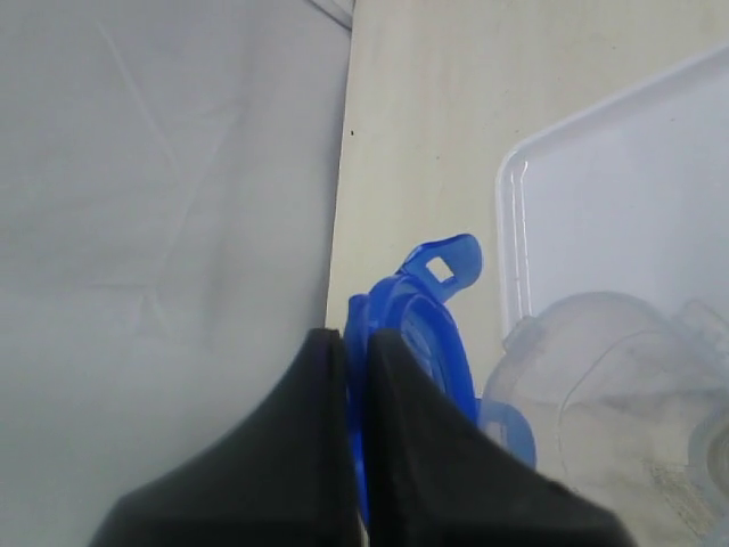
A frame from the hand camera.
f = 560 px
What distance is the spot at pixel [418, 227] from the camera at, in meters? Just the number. 0.520
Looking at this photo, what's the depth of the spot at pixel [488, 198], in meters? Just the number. 0.459
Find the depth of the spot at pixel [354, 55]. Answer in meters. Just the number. 0.718
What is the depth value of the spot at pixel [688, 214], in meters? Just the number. 0.326
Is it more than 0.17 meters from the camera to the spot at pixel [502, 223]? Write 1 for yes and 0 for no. 1
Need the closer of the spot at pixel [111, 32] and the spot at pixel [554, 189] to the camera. spot at pixel [554, 189]
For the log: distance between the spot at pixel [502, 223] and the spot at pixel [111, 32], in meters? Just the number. 0.415
